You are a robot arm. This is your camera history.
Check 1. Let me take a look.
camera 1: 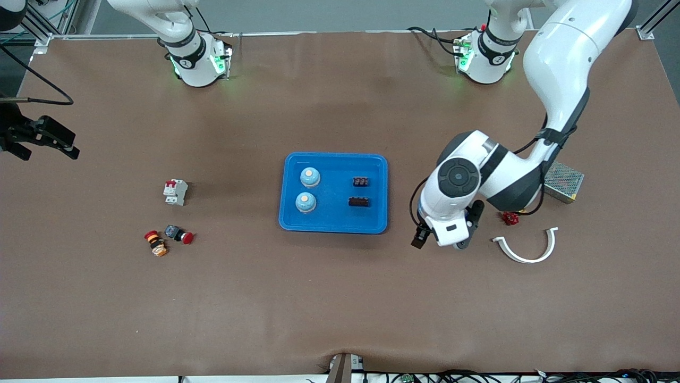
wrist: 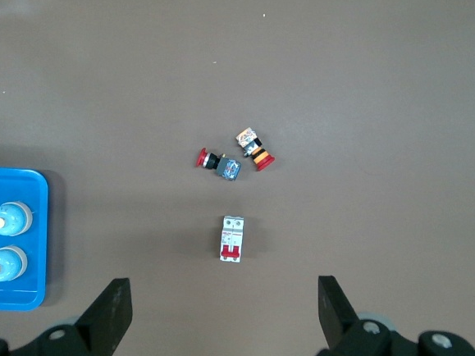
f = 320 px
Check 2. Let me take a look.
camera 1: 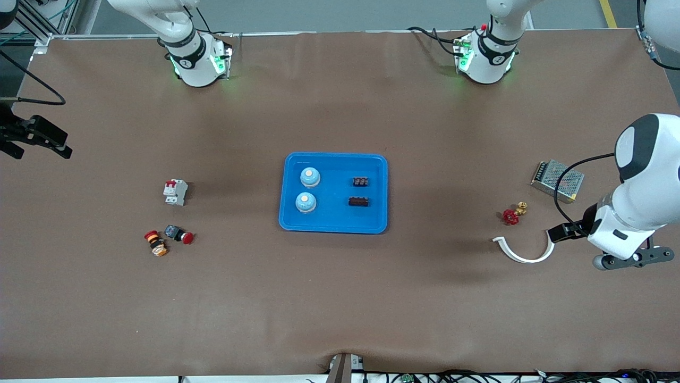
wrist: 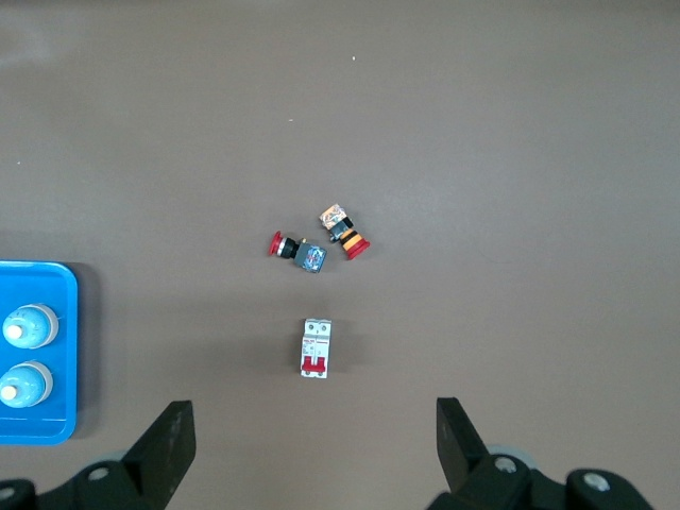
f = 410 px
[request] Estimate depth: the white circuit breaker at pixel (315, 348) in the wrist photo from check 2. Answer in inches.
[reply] 21.4 inches.
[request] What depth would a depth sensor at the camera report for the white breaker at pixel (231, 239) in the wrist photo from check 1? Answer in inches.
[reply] 21.3 inches.
